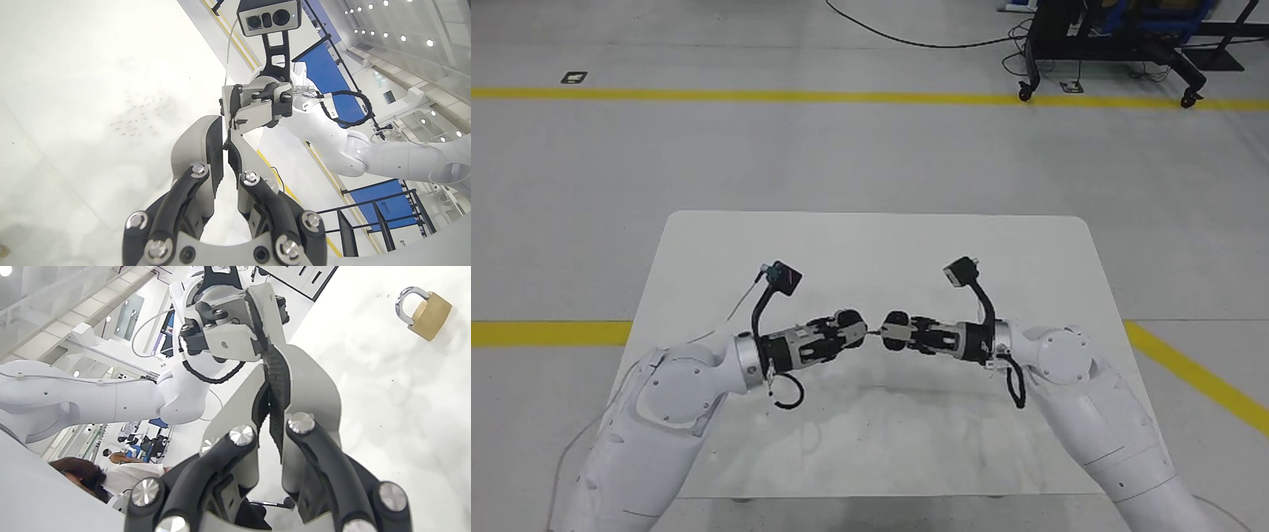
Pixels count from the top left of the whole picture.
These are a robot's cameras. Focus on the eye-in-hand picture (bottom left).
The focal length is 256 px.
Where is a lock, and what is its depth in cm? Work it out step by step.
Position in the image: (430, 314)
Opposite edges: (409, 328), (433, 292)
Size in pixels = sqrt((433 - 409)^2 + (328 - 292)^2) = 43 px
Physical size ≈ 4.4 cm
Depth = focal length * physical size / size in pixels = 256 * 4.4 / 43 = 26.2 cm
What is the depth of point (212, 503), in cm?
7.4
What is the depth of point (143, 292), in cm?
577.3
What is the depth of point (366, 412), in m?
0.32
